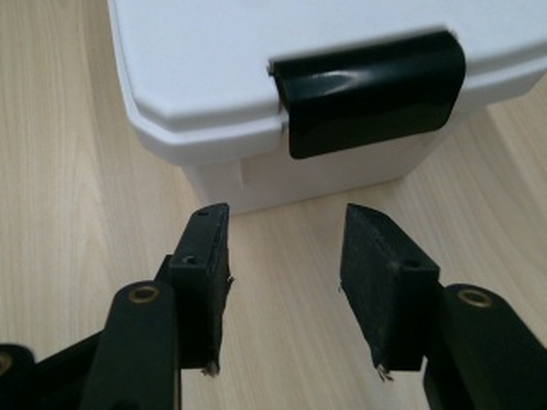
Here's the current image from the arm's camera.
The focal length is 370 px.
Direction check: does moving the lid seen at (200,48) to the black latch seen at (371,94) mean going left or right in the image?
Right.
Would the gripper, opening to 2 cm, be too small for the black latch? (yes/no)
Yes.
